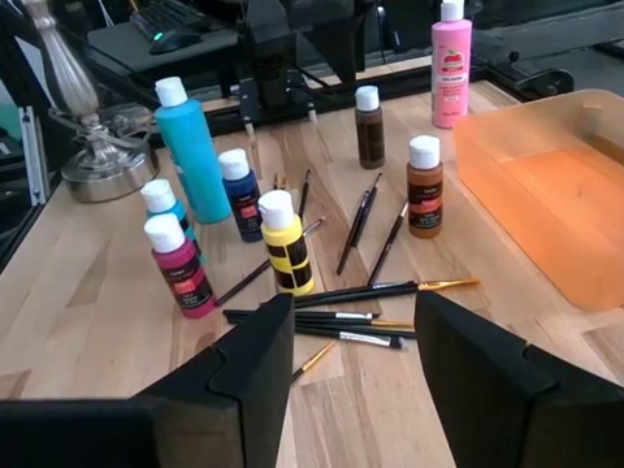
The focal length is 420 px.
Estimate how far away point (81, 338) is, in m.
0.39
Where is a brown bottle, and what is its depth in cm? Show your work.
Pixel: (424, 168)
Edges: (425, 135), (425, 237)
Span in pixels = 237 - 135 = 102 px
Actual span ~ 10.1 cm
Distance = focal length * actual span / span in pixels = 420 * 10.1 / 102 = 41.6 cm
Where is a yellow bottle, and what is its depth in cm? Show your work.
Pixel: (280, 220)
Edges: (268, 247), (305, 238)
Span in pixels = sqrt((305 - 268)**2 + (247 - 238)**2) = 38 px
Actual span ~ 3.2 cm
Distance = focal length * actual span / span in pixels = 420 * 3.2 / 38 = 35.4 cm
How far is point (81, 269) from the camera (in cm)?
47.0
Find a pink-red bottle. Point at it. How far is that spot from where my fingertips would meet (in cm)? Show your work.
Where the fingertips would meet: at (363, 305), depth ~ 10.9 cm
Pink-red bottle: at (453, 30), depth ~ 52.6 cm
Forward = object depth - fingertip depth = 52.6 - 10.9 = 41.7 cm
Right of the fingertips ~ 15.3 cm
Down from the fingertips ~ -27.4 cm
Distance = sqrt(forward**2 + right**2 + down**2) = sqrt(41.7**2 + 15.3**2 + (-27.4)**2) = 52.2 cm
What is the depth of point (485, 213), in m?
0.44
